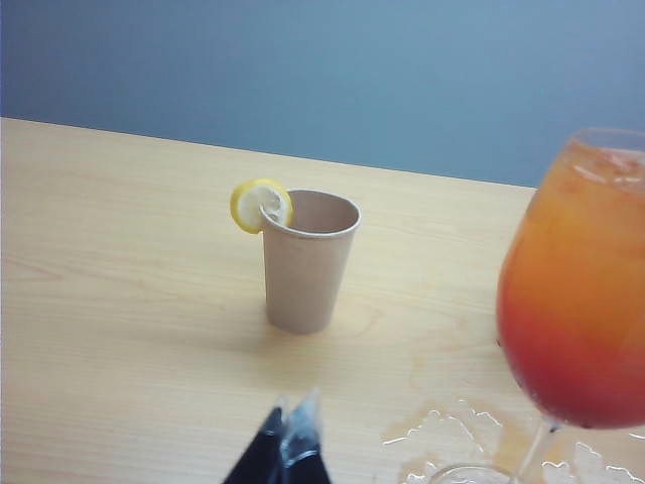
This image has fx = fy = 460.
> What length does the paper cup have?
0.111 m.
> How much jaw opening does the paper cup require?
0.060 m.
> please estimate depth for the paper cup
0.314 m.
